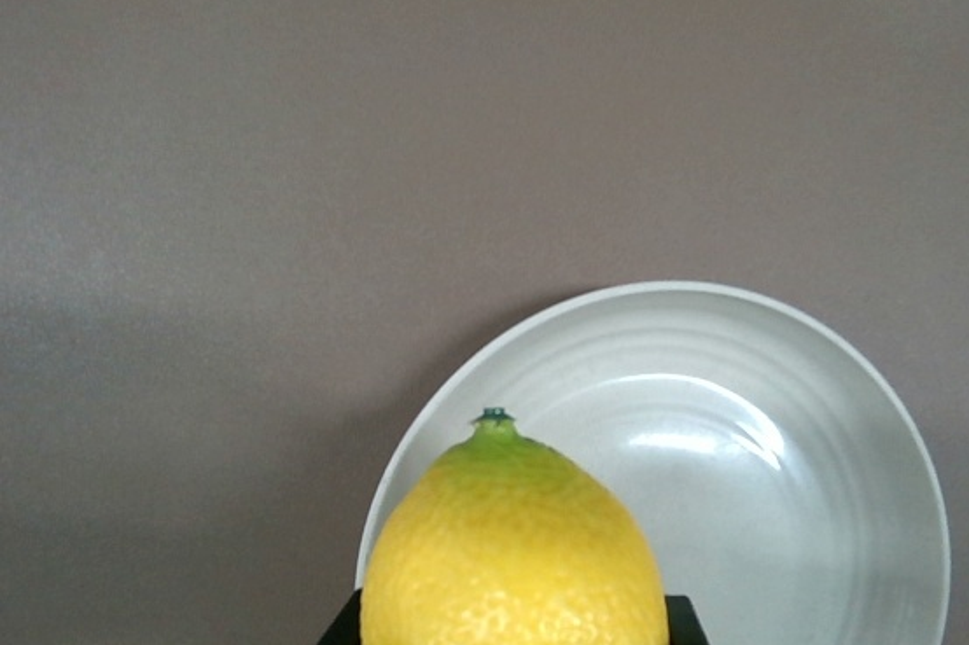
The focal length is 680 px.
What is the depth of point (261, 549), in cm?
21.4
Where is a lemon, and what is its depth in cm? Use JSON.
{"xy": [515, 624], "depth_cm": 10.9}
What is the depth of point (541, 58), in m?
0.223
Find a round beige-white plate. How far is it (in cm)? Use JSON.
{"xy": [772, 467], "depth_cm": 23.5}
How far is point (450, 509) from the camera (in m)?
0.122
